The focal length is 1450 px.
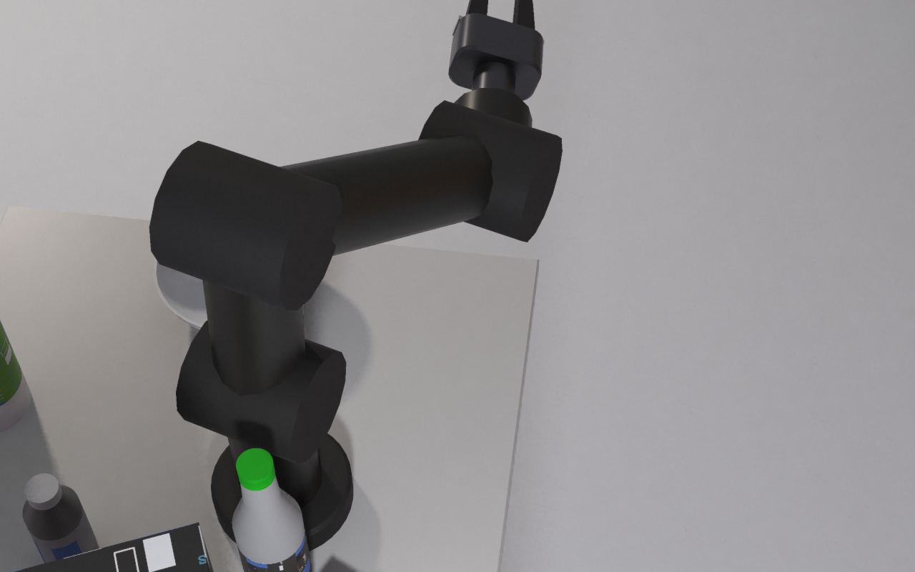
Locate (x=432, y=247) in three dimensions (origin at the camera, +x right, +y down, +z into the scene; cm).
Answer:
(-4.2, -6.5, 246.3)

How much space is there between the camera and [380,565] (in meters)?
1.366

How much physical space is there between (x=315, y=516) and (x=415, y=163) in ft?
1.192

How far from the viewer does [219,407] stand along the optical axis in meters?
1.219

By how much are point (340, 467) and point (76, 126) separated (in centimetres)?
145.8

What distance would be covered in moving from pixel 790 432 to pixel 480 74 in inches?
41.91

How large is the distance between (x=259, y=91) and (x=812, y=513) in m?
1.262

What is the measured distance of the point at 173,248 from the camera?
3.580 feet

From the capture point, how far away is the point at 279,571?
4.116 feet

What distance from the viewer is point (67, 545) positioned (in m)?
1.318

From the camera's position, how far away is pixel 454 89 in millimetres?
2696

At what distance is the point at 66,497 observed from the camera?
129.8cm

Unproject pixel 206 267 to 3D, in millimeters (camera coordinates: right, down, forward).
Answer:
(-189, -14, 1089)

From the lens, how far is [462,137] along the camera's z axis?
1284 mm

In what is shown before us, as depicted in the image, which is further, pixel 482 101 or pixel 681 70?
pixel 681 70

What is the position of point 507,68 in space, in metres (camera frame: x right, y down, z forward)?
(0.049, -0.210, 1.399)

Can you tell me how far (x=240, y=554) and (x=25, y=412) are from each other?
13.64 inches

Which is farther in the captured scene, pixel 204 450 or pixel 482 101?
pixel 204 450

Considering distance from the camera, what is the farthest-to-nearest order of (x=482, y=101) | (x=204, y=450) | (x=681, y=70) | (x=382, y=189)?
(x=681, y=70), (x=204, y=450), (x=482, y=101), (x=382, y=189)

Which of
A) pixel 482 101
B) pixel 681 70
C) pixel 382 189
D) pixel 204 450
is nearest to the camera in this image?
pixel 382 189

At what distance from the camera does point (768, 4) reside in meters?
2.836

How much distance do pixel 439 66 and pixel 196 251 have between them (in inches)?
67.08

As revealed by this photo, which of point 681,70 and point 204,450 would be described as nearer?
point 204,450
